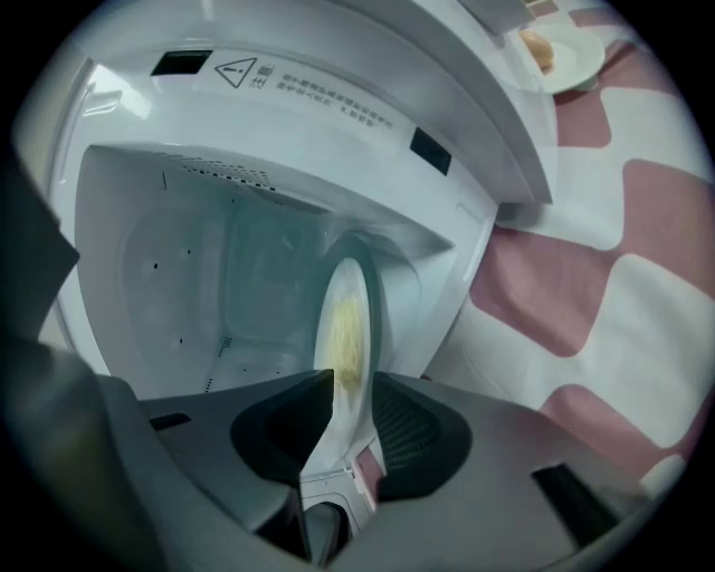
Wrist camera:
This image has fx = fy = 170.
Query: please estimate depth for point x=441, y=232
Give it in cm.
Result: approximately 7.4 centimeters
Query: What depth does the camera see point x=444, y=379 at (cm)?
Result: approximately 11.7 centimeters
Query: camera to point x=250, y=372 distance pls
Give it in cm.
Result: approximately 26.6 centimeters
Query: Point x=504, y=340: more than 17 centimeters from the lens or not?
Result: no
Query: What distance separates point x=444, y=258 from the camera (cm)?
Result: approximately 8.8 centimeters
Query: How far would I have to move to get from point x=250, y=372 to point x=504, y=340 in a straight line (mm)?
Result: approximately 370 millimeters
